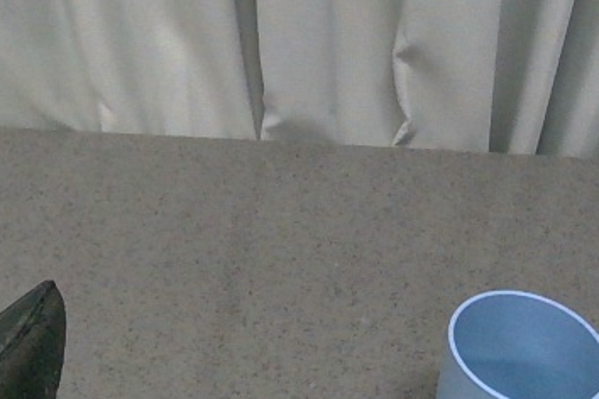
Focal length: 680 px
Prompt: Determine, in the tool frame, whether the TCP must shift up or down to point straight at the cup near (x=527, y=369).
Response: Down.

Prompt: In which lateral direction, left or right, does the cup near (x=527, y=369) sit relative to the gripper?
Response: Right.

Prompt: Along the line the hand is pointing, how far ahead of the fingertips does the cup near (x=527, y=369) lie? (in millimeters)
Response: 192 mm.

